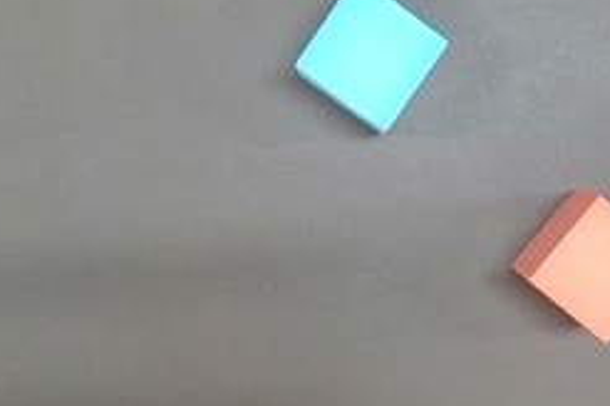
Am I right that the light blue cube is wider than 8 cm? no
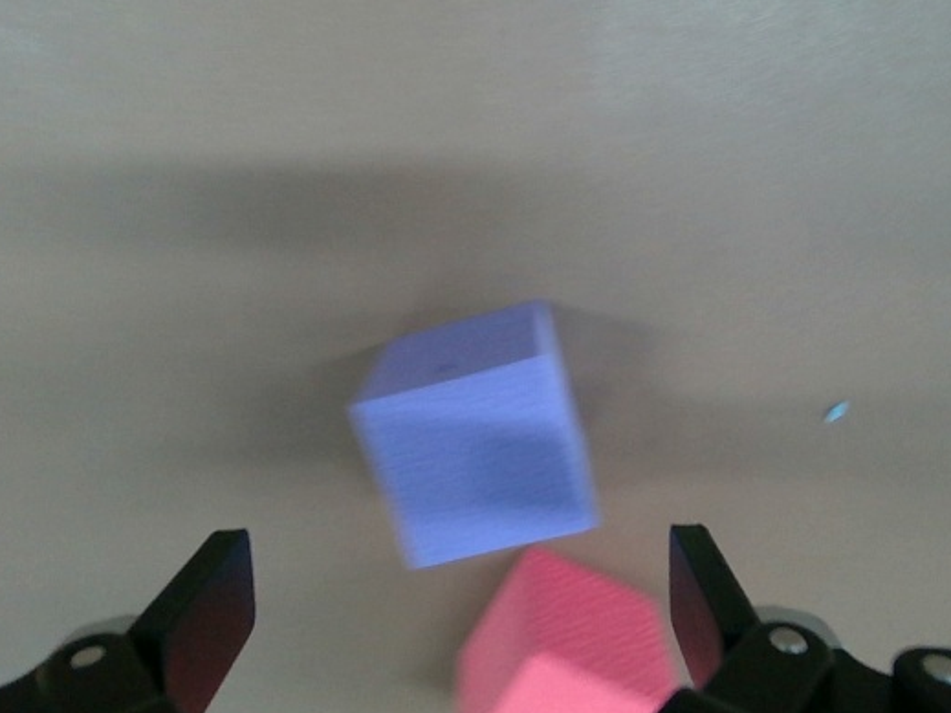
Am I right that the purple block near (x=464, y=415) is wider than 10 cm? no
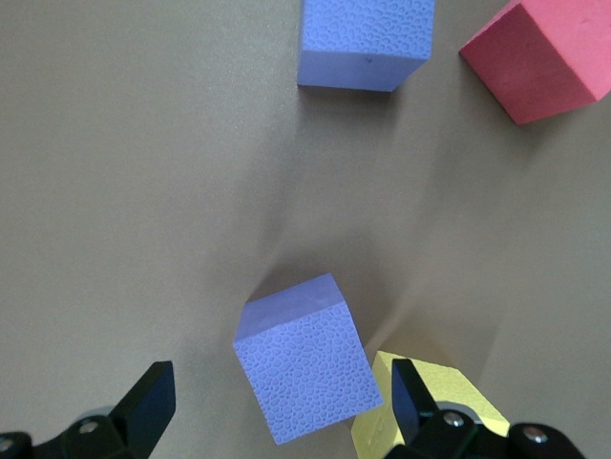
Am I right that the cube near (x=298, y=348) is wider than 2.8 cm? yes
